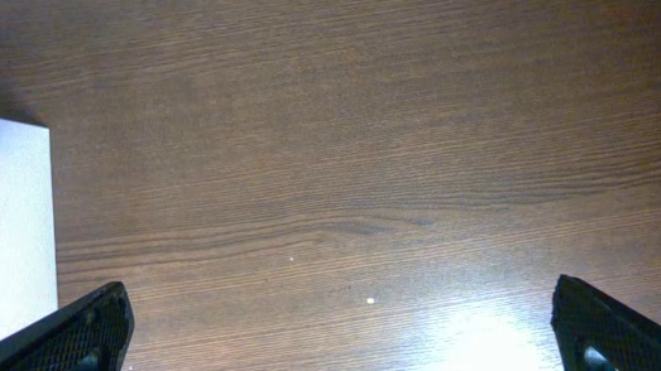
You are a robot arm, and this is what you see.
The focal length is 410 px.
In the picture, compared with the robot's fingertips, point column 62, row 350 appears lower.
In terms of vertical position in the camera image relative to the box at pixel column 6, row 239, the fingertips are further down.
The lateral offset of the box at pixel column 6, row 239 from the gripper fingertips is 24.1 cm to the left.
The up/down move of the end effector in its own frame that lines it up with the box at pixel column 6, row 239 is 11.2 cm down.
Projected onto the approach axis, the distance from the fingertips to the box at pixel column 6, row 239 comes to 17.7 cm.
